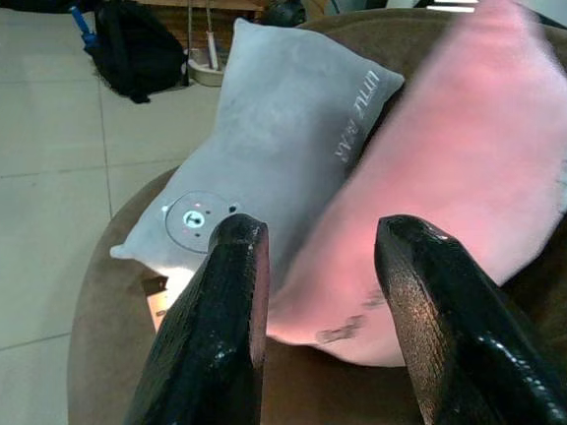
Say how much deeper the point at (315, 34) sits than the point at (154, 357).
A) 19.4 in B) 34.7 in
A) 19.4 in
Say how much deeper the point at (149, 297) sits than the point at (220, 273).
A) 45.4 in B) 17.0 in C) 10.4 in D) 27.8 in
B) 17.0 in
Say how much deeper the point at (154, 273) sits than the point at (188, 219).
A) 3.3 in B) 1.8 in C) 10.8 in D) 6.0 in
A) 3.3 in
